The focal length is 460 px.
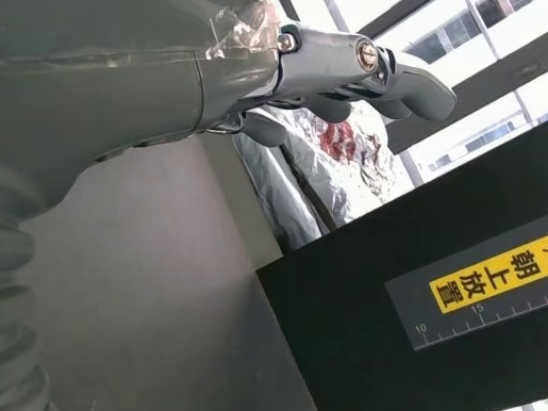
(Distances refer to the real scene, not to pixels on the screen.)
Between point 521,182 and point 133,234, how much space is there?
0.226m

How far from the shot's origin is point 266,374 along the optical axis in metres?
0.309

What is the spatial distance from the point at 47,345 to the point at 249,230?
0.617 ft

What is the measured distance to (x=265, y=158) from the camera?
0.415 meters

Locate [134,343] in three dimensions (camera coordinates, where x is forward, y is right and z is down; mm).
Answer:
(240, -69, 70)

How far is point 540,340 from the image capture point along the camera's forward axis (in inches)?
9.68

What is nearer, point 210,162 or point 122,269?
point 122,269

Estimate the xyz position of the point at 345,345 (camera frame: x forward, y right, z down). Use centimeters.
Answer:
(31.6, 5.1, 9.9)

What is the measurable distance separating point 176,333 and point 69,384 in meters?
0.068

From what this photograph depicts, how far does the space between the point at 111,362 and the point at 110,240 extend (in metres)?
0.066

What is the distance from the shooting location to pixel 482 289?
0.863 ft

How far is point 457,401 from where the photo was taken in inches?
10.80

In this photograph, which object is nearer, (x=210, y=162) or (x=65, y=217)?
(x=65, y=217)

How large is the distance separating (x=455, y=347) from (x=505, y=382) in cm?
3.5

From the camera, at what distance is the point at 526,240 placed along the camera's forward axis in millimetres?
248

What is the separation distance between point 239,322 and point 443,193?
0.521 feet

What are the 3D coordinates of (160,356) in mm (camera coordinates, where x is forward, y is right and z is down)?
(249, -59, 80)

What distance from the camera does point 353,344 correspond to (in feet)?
1.024

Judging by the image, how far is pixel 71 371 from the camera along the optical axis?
209 mm

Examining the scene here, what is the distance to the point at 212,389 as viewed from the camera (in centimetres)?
26.6

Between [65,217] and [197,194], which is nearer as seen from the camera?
[65,217]
